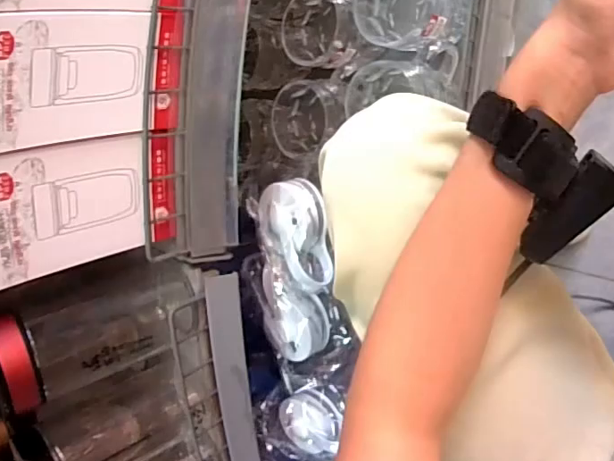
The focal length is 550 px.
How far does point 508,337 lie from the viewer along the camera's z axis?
1.086 ft

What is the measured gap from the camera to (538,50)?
229 millimetres

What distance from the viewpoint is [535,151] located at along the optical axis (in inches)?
9.61

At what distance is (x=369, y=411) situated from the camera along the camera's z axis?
29.3cm

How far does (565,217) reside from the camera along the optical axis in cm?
27.7

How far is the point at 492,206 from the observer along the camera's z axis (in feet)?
0.84

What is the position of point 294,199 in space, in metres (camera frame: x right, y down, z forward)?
(-0.012, -0.029, 0.525)

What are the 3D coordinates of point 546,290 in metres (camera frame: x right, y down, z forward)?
(0.160, 0.041, 0.343)

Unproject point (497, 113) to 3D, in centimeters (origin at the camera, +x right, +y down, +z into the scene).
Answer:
(8.6, -5.4, 23.7)

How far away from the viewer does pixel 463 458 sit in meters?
0.35

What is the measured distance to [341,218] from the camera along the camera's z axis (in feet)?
1.11

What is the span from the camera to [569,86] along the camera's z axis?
0.771 ft
